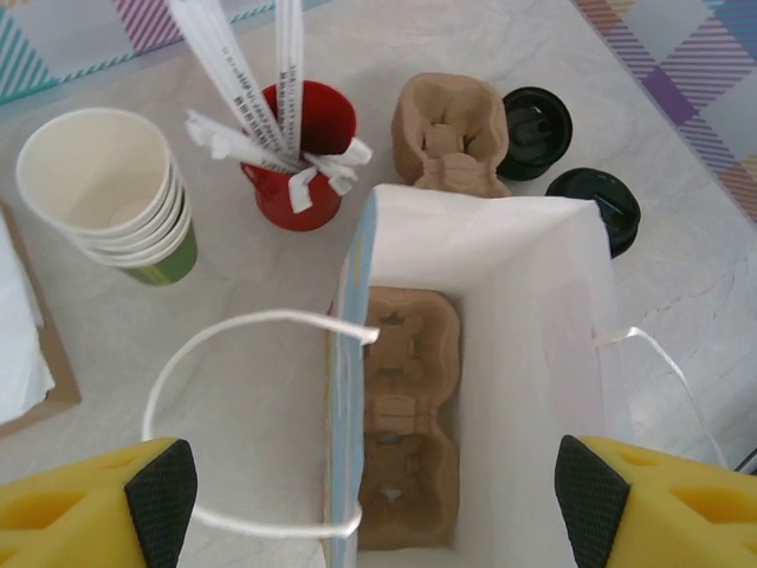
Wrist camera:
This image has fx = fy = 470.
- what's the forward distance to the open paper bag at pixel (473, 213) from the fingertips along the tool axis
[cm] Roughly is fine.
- about 16 cm
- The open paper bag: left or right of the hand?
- right
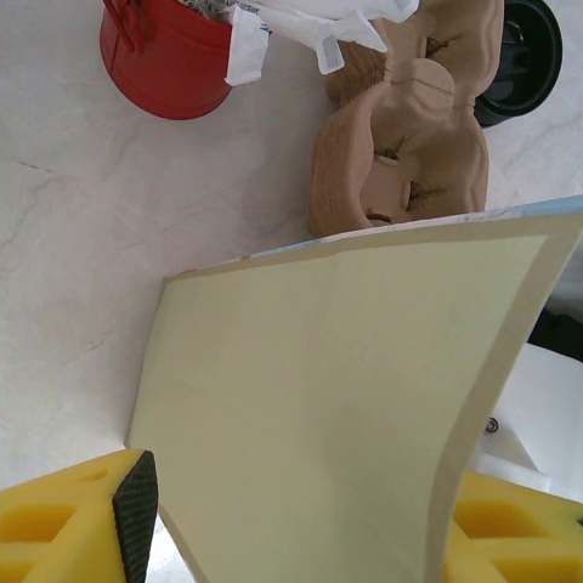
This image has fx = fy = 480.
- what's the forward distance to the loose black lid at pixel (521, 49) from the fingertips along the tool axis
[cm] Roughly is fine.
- about 36 cm
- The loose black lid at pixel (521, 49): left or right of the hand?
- right
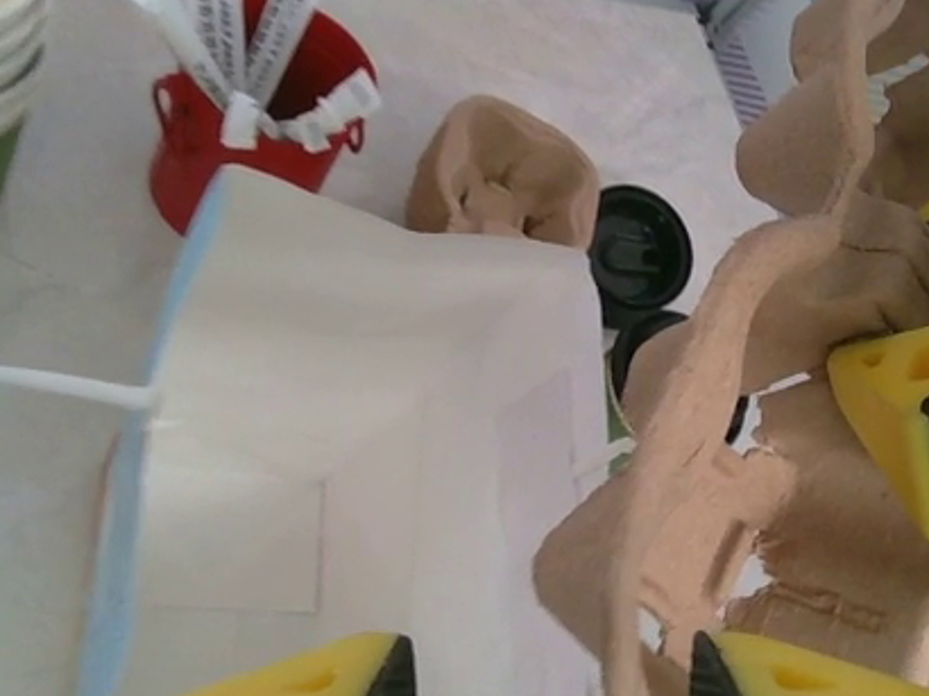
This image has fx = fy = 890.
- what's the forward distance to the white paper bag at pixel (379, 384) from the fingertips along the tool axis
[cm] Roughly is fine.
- about 24 cm
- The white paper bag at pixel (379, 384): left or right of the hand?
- left
